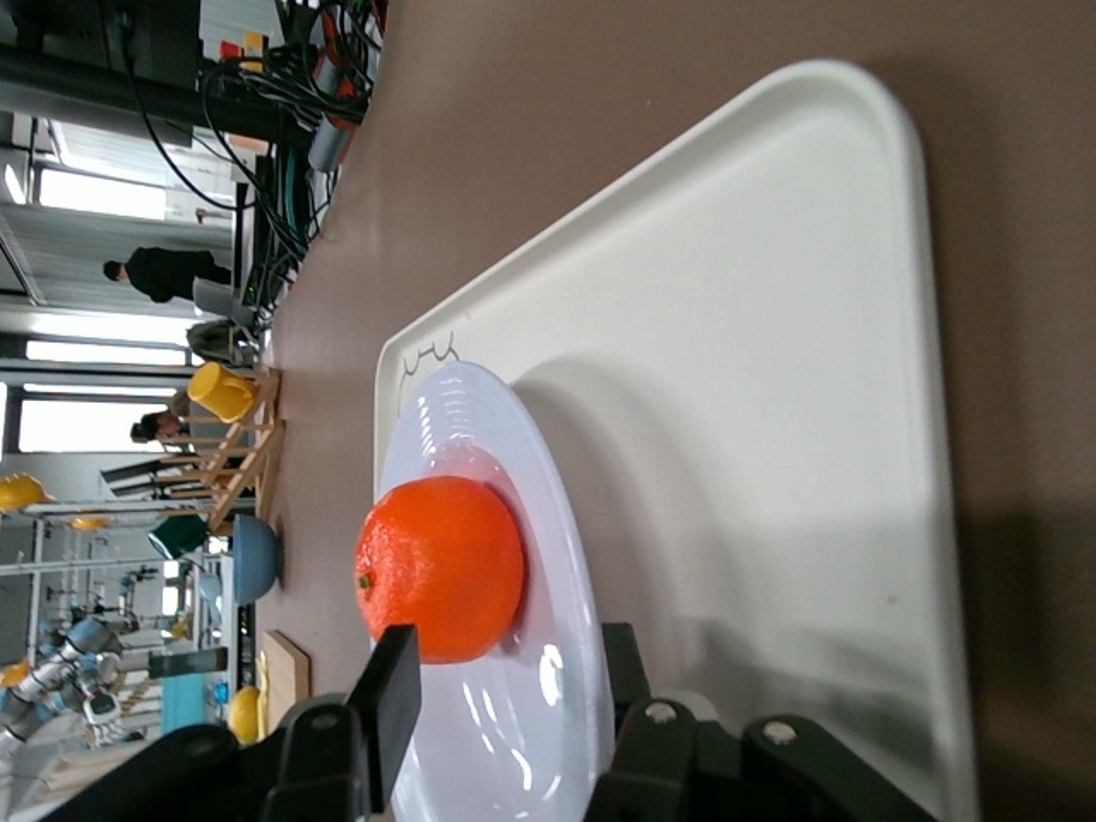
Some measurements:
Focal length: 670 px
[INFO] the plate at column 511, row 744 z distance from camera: 0.254 m
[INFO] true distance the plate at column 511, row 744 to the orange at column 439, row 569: 0.078 m
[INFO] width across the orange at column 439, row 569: 0.065 m
